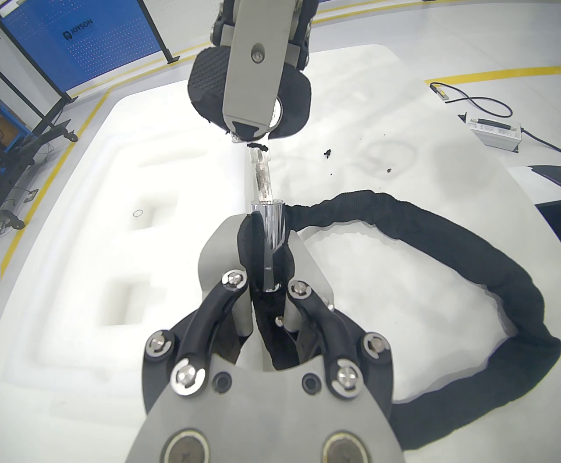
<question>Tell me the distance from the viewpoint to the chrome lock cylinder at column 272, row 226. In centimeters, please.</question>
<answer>about 11.6cm</answer>
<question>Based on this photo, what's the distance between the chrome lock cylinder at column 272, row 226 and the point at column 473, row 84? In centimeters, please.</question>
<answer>about 191.3cm</answer>
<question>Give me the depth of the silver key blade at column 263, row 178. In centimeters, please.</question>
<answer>about 11.6cm</answer>
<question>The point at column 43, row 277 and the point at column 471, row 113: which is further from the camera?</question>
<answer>the point at column 471, row 113</answer>
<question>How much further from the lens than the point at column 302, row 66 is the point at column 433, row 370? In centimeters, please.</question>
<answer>about 3.1cm</answer>
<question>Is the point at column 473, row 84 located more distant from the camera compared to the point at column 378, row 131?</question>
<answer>yes</answer>
